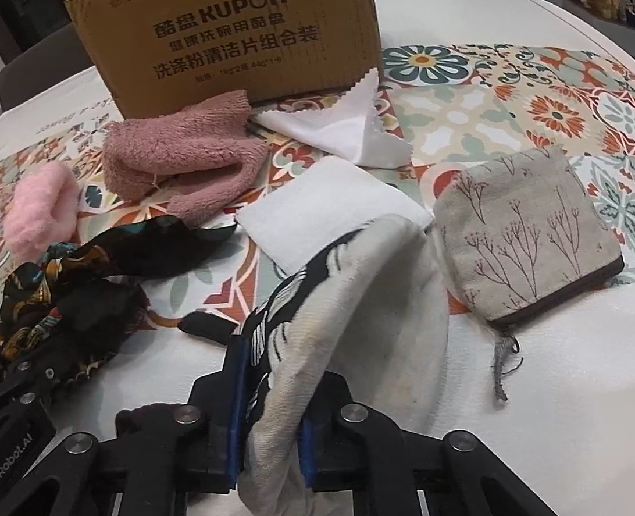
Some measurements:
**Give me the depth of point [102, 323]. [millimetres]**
roughly 143 millimetres

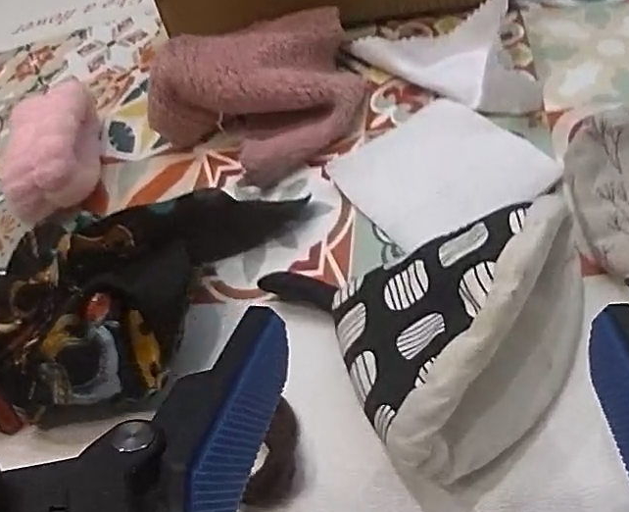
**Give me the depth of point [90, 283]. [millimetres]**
roughly 237 millimetres

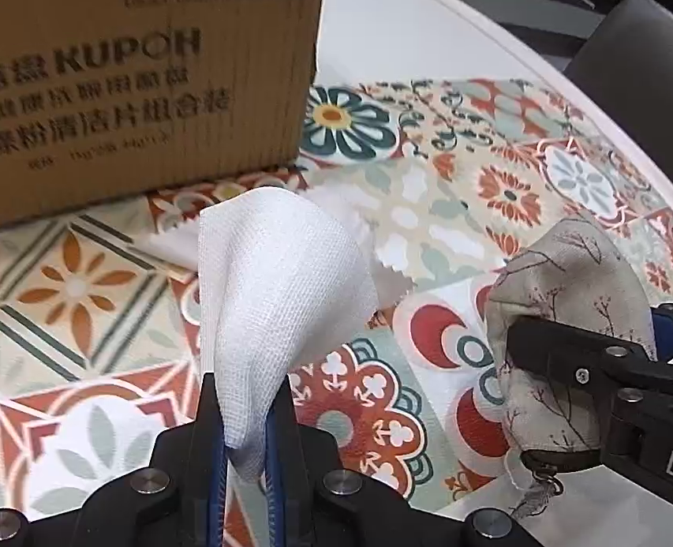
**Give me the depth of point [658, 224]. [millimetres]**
roughly 349 millimetres

